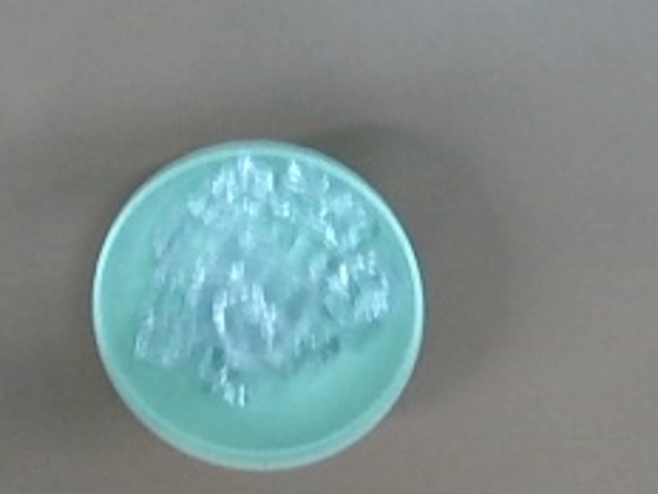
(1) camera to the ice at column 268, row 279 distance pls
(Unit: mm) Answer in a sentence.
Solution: The range from the camera to the ice at column 268, row 279 is 472mm.
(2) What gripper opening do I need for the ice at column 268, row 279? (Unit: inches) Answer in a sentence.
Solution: The estimated width of the ice at column 268, row 279 is 4.3in.
